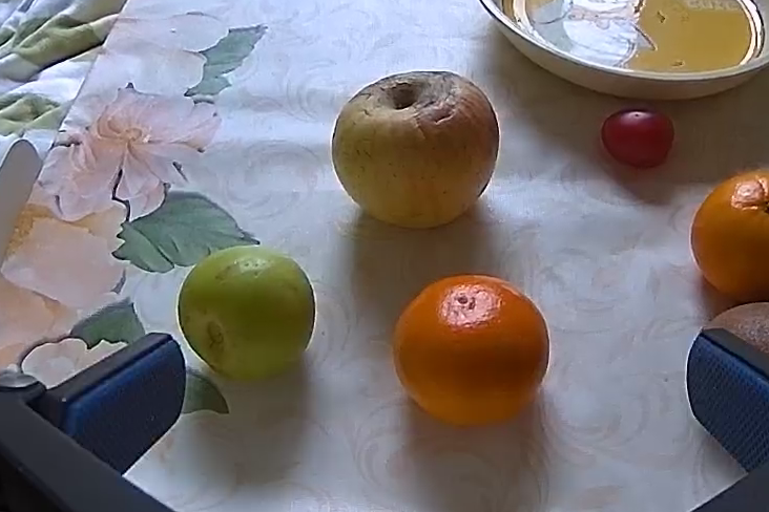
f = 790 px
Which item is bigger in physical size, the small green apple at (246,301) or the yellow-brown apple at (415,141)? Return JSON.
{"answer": "yellow-brown apple"}

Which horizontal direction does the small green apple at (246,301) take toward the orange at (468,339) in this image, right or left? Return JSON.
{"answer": "right"}

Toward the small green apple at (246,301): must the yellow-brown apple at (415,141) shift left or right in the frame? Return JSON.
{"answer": "left"}

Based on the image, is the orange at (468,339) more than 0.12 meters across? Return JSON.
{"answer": false}

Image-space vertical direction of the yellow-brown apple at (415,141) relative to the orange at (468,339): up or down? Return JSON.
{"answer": "up"}

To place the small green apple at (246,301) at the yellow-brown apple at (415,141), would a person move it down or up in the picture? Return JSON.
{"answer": "up"}

